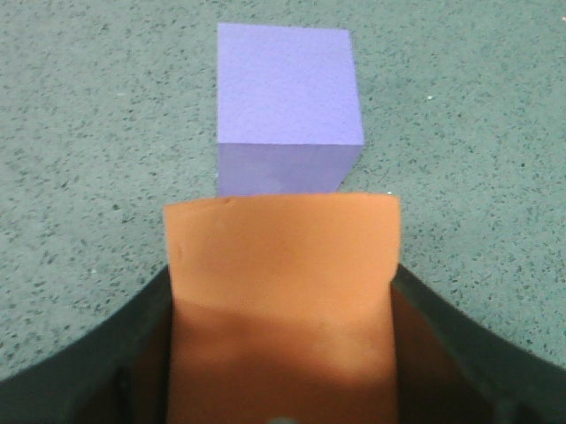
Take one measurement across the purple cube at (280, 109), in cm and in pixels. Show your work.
True span ≈ 5.7 cm
Opposite edges: (217, 109), (359, 109)
Span in the image = 359 − 217 = 142 px
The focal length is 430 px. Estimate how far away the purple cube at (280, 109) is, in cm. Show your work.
Distance = focal length × true span / span in the image = 430 × 5.7 / 142 = 17.3 cm
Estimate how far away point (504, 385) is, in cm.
6.5
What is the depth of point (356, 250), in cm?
10.3
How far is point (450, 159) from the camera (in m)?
0.249
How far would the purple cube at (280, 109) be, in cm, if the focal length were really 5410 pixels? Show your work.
Distance = focal length × true span / span in the image = 5410 × 5.7 / 142 = 217.2 cm
